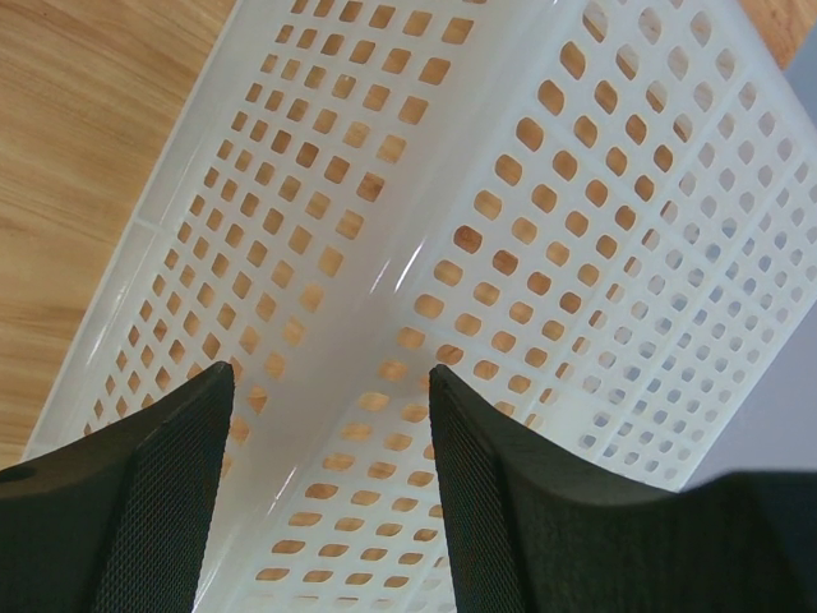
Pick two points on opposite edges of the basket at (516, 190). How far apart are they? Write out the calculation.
True size ≈ 28.0 cm
Edges: (91, 305), (809, 305)
Apparent size = 809 - 91 = 718 px
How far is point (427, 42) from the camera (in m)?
0.13
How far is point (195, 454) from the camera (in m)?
0.11
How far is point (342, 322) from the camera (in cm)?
13.3
